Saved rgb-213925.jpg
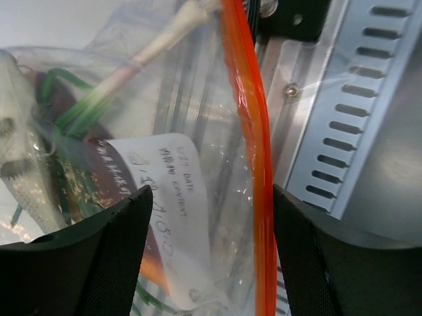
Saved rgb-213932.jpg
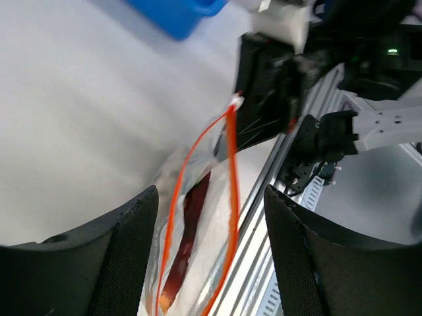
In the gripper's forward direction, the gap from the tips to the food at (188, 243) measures 7.4 cm.
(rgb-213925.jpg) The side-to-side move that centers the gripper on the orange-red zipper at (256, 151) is 2.4 cm right.
